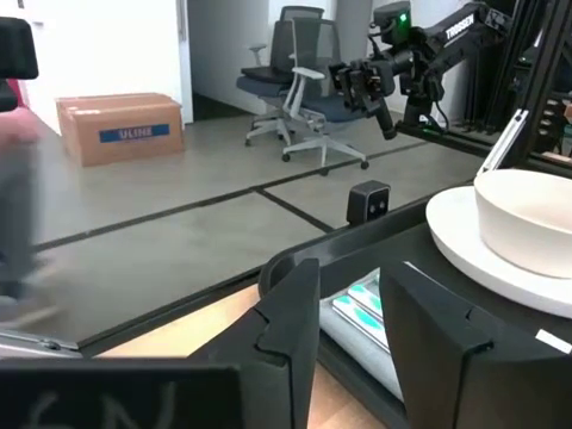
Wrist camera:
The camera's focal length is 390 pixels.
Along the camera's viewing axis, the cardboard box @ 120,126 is 2.61 m out.
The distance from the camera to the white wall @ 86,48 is 2.85 m.
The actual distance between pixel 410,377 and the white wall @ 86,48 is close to 3.34 m.
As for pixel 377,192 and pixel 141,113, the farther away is pixel 141,113.
